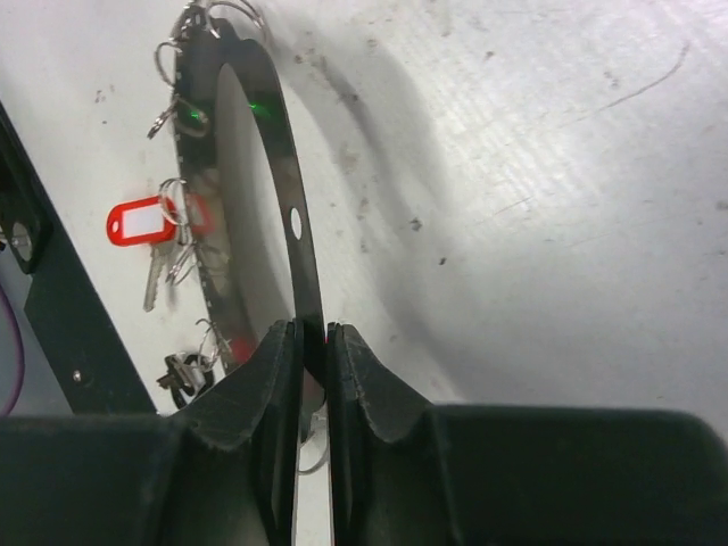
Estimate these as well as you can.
| extra camera distance the spot at (504, 286) compared to the spot at (663, 140) | 3.0 cm |
| closer: the spot at (61, 238) or the spot at (497, 196) | The spot at (497, 196) |
| deeper of the spot at (148, 150) and the spot at (352, 121) | The spot at (148, 150) |
| distance camera to the spot at (251, 278) | 20.5 cm |
| line length the spot at (148, 150) to the spot at (497, 196) | 17.6 cm |
